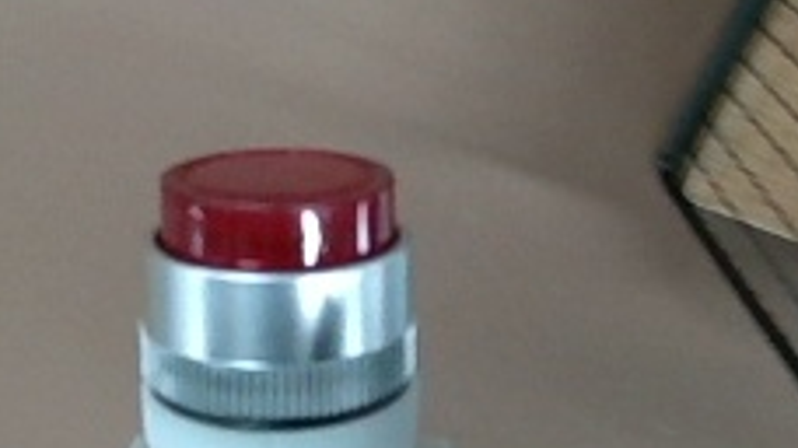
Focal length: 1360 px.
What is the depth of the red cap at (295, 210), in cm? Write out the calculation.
Actual size ≈ 2.2 cm
Edges: (162, 210), (393, 210)
Size in pixels = 393 - 162 = 231 px
Distance from the camera = focal length · actual size / size in pixels = 1360 · 2.2 / 231 = 13.0 cm
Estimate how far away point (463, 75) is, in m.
0.485
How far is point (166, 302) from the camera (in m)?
0.131
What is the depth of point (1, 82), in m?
0.476
